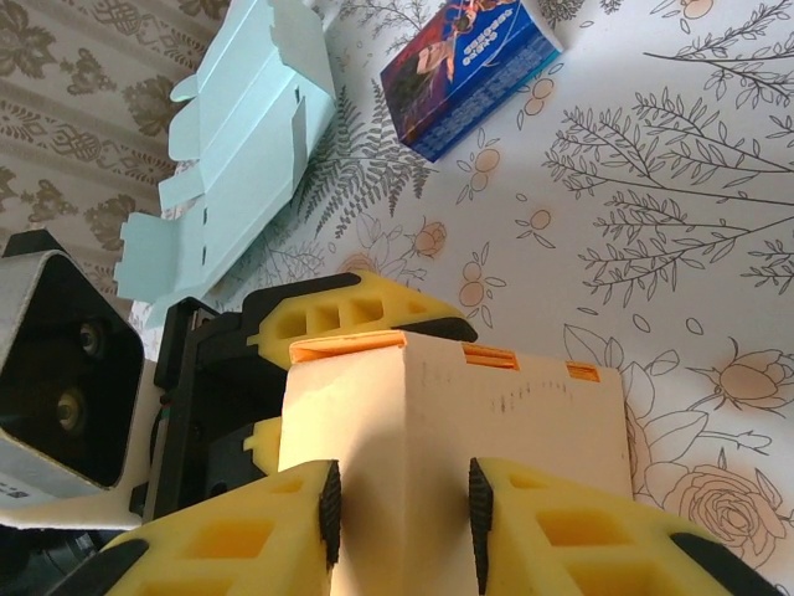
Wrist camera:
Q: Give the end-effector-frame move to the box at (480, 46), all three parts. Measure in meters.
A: right 0.032 metres, up 0.081 metres, forward 0.149 metres
